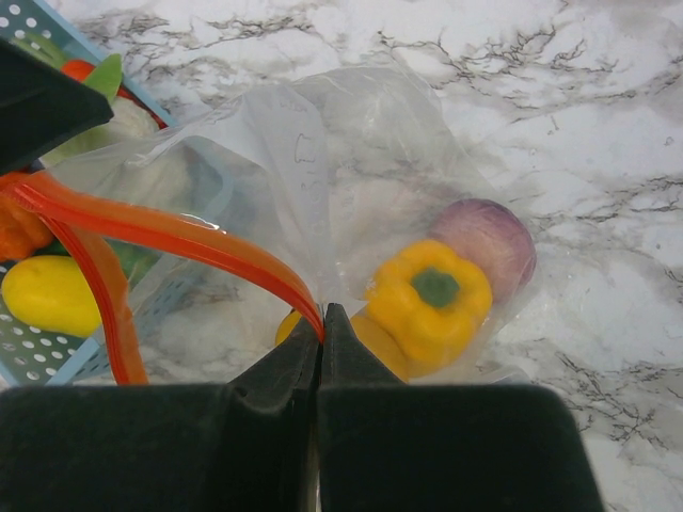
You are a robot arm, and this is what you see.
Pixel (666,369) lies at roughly 30.8cm from the camera.
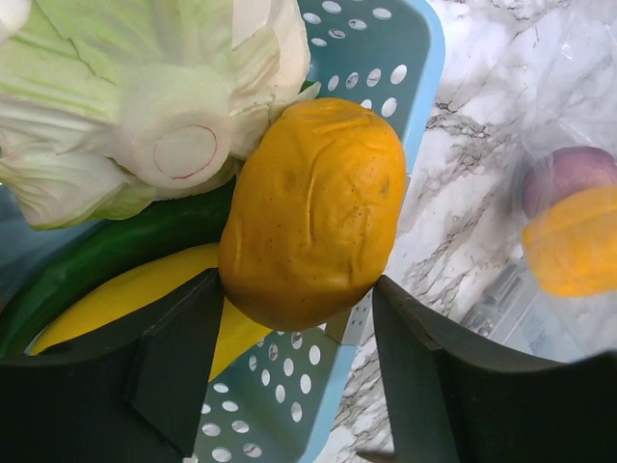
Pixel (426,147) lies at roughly 28.2cm from the camera.
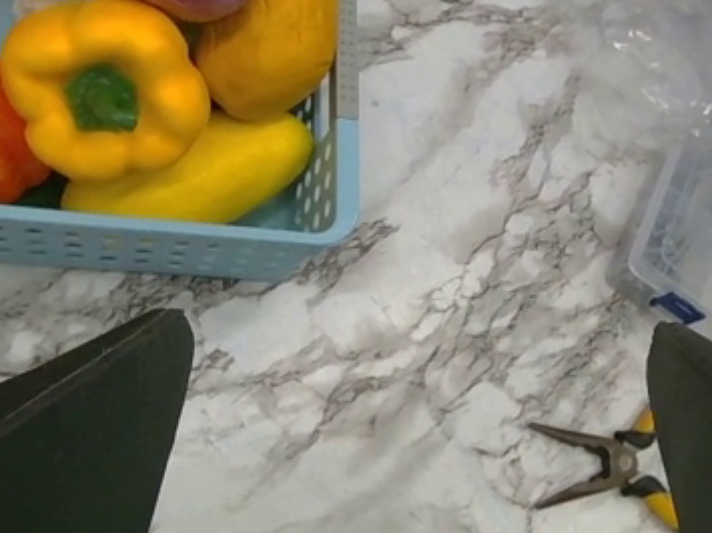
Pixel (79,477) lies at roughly 11.1cm from the camera.
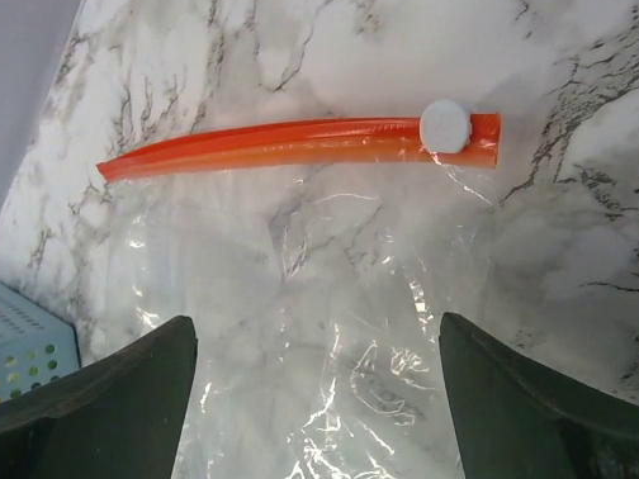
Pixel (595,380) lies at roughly 13.8cm from the camera.
